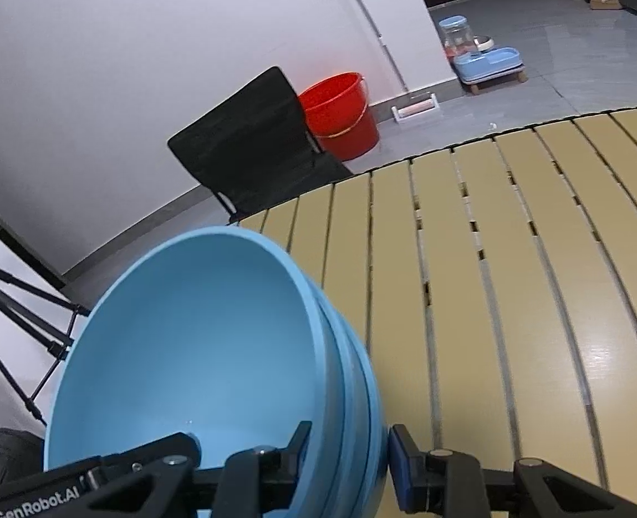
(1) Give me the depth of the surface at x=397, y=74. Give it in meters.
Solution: 1.659 meters.
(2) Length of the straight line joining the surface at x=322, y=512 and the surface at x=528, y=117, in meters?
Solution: 1.608 meters.
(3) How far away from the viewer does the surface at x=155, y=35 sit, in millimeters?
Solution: 1584 millimeters.
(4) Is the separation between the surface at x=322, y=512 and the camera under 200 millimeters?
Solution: Yes.
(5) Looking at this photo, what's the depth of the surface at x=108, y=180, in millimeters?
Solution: 2175 millimeters.
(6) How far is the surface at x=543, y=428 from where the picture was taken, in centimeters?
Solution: 24.3 centimeters.
